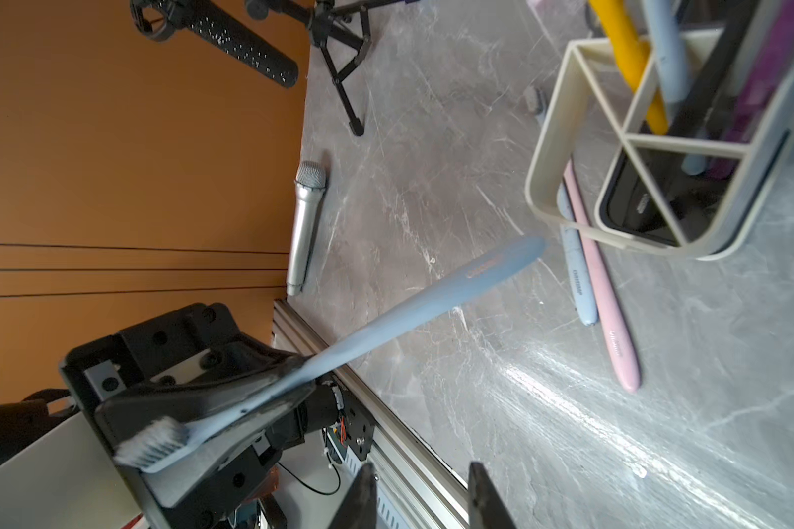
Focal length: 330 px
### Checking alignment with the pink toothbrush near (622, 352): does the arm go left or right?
right

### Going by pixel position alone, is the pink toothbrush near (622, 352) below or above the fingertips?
above

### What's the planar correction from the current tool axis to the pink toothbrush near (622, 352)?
right 140 millimeters / down 53 millimeters

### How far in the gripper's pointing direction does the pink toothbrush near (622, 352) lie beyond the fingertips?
130 millimeters

